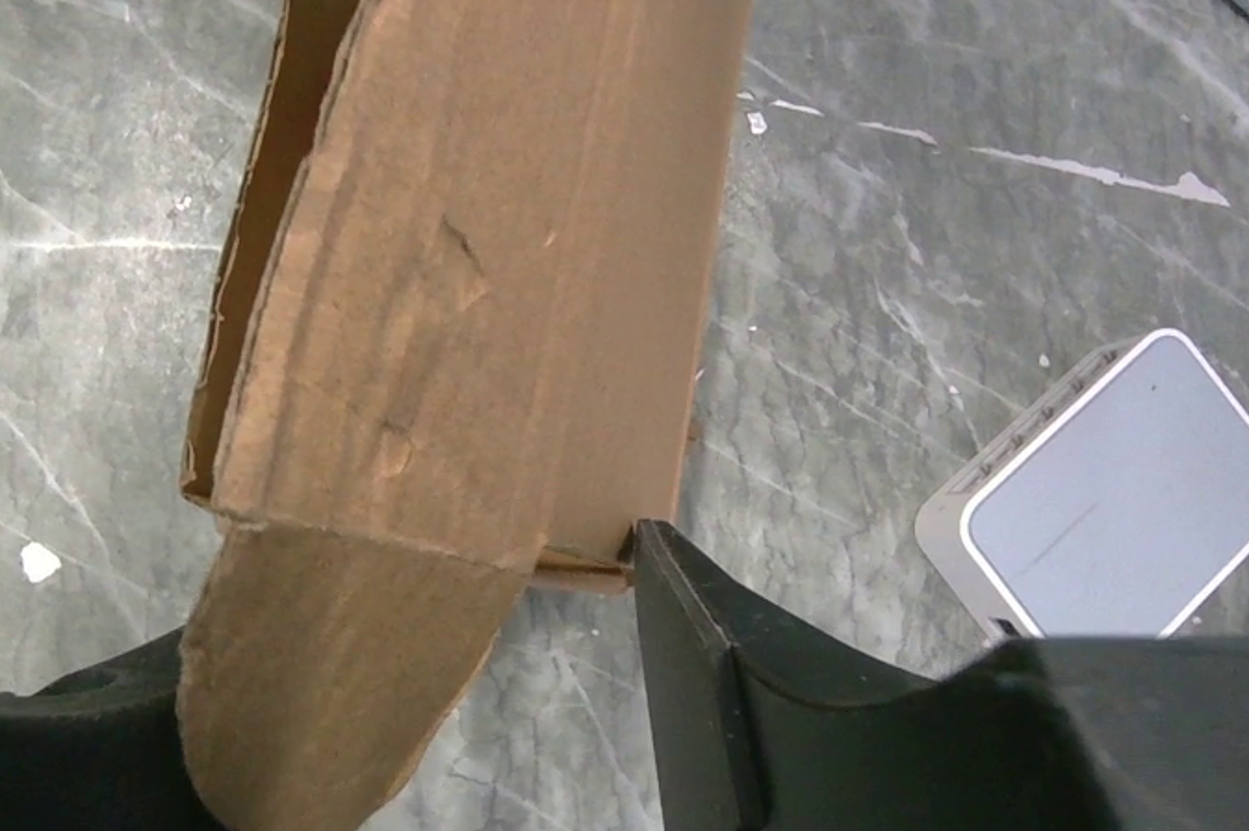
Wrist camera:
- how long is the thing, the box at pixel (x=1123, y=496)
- Measured end to end, the box at pixel (x=1123, y=496) is approximately 10.6 cm.
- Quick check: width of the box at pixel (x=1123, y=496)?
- Width-wise, the box at pixel (x=1123, y=496) comes in at 7.3 cm.
